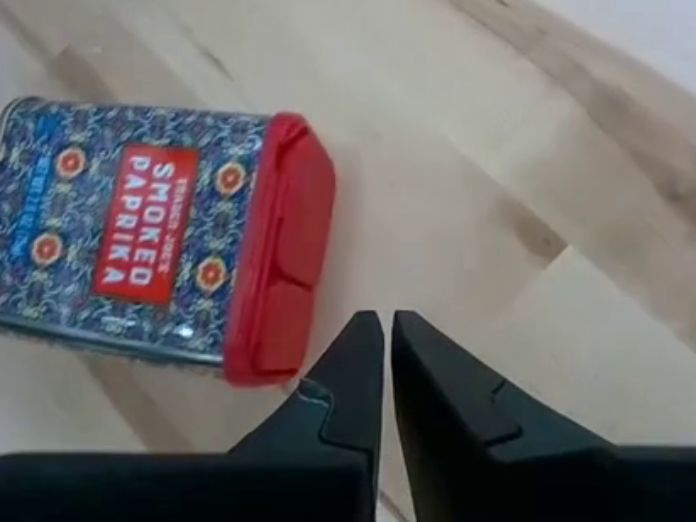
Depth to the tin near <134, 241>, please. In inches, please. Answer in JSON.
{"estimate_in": 5.1}

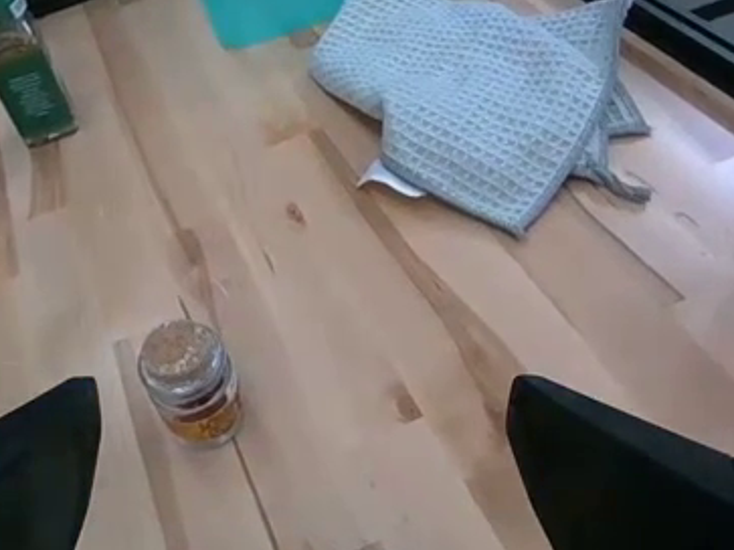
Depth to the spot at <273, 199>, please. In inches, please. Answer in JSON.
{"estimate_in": 16.4}

